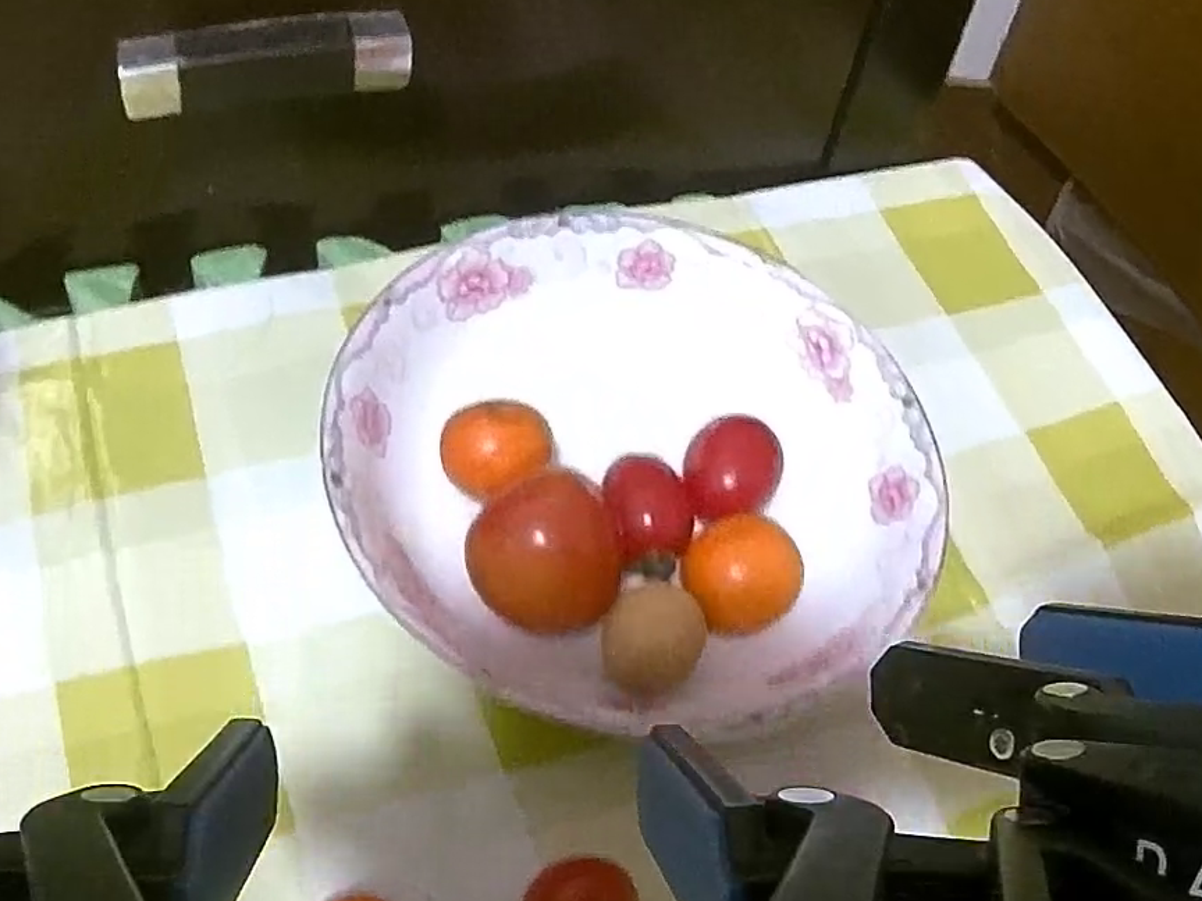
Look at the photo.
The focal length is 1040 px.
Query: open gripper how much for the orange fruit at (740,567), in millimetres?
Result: Around 31 mm, I'd say.
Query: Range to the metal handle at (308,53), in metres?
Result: Roughly 0.290 m from the viewpoint.
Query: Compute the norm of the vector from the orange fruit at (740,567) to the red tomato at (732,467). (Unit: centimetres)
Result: I get 3.4 cm.
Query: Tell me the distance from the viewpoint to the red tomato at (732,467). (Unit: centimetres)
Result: Close to 28.8 cm.
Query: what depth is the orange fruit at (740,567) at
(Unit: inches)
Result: Its depth is about 10.6 in.
